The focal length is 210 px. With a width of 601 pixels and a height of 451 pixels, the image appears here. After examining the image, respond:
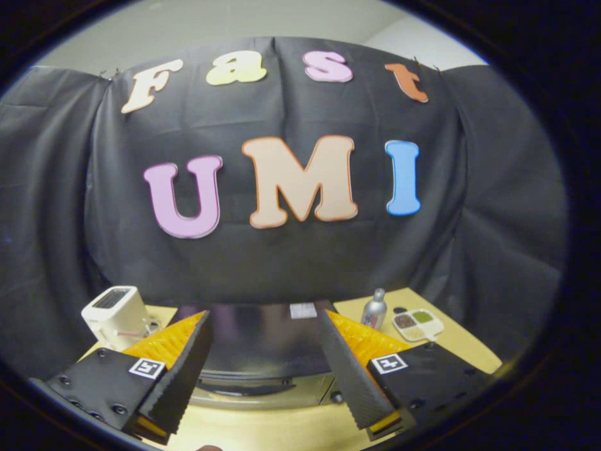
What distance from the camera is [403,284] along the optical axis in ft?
2.51

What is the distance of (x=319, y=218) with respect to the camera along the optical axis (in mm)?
657

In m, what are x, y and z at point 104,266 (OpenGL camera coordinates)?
(-0.804, -0.191, -0.574)

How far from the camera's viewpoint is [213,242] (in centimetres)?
63.0

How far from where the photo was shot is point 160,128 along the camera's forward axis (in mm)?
550

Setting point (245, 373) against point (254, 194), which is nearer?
point (245, 373)

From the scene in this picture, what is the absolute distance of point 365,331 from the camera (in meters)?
0.10

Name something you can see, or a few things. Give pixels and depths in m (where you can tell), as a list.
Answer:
- silver bottle (375, 310): 0.435 m
- white toaster (115, 314): 0.293 m
- bench (262, 434)
- toaster oven (262, 354): 0.251 m

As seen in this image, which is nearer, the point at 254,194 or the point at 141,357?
the point at 141,357

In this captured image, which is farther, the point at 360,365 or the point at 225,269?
the point at 225,269

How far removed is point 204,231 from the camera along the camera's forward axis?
0.62 meters

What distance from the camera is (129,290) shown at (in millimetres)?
428

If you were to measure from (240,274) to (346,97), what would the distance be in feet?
2.65

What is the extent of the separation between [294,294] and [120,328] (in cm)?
56.2

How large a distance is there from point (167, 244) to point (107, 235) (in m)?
0.30

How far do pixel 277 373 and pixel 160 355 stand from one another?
0.22 meters

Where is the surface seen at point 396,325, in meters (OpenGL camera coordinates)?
(0.292, -0.322, -0.500)

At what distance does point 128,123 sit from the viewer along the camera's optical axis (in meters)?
0.52
